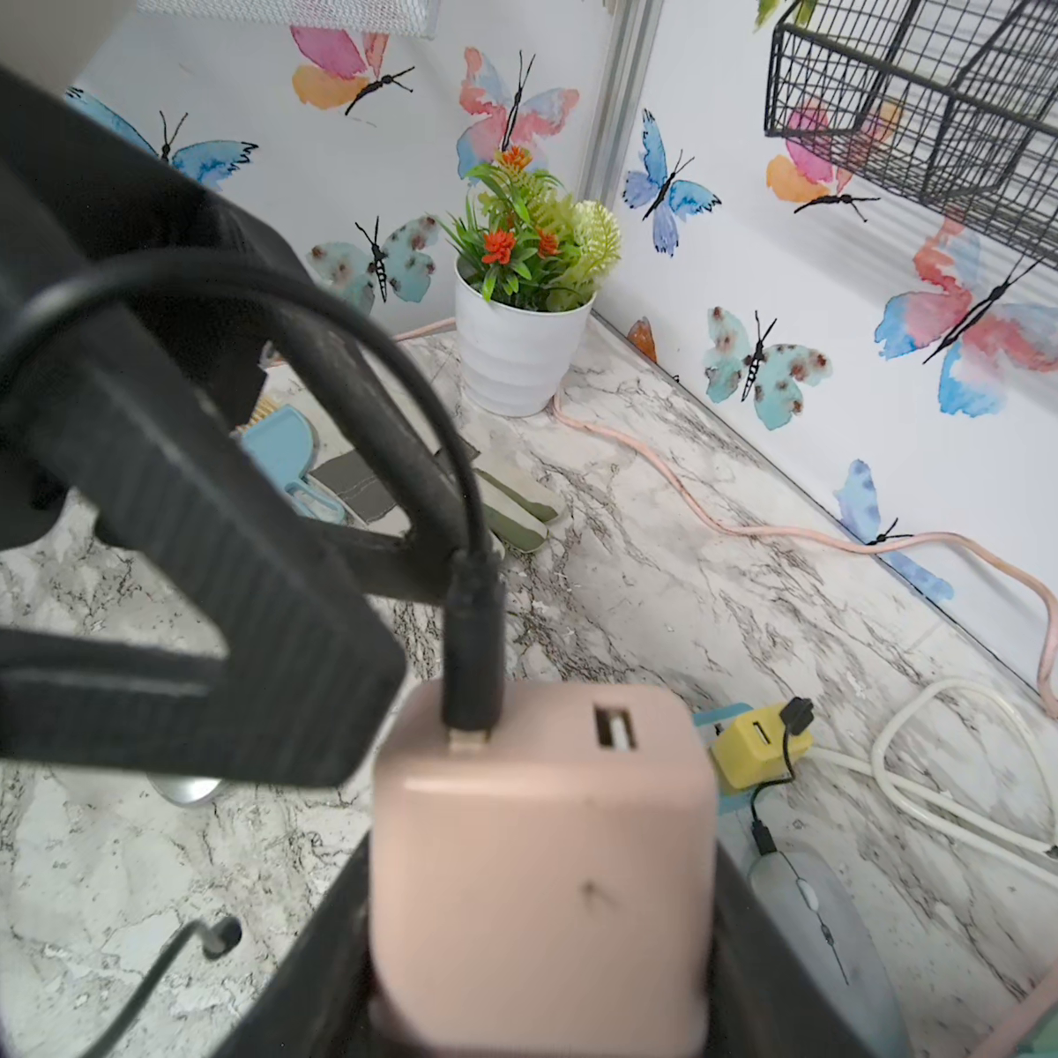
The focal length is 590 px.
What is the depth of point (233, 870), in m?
0.299
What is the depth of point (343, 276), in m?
0.627
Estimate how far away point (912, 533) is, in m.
0.542
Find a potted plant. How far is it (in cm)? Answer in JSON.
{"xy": [538, 244], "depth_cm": 47.6}
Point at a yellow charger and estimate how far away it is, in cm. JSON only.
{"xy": [743, 751], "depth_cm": 31.3}
